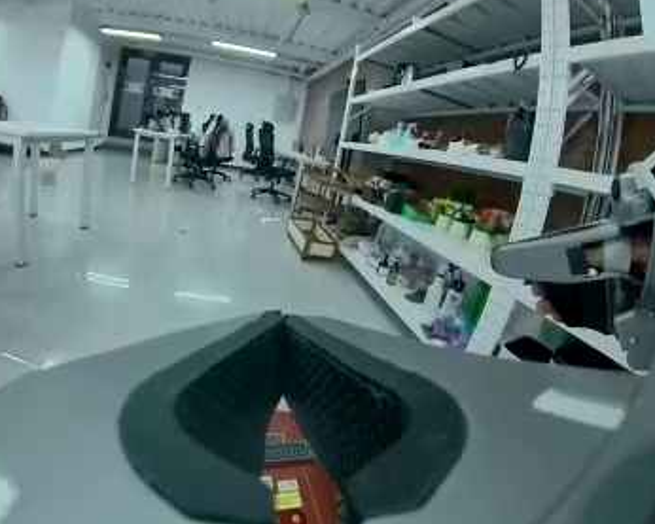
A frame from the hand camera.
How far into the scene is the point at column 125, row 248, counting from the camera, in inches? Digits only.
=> 66.5
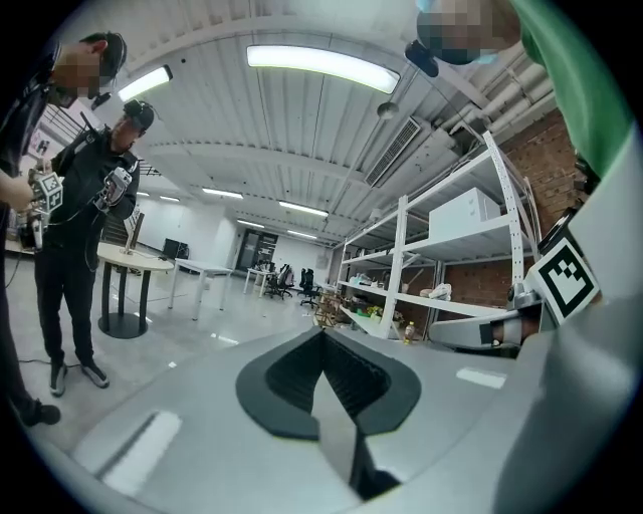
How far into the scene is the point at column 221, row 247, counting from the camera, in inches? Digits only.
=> 191.6
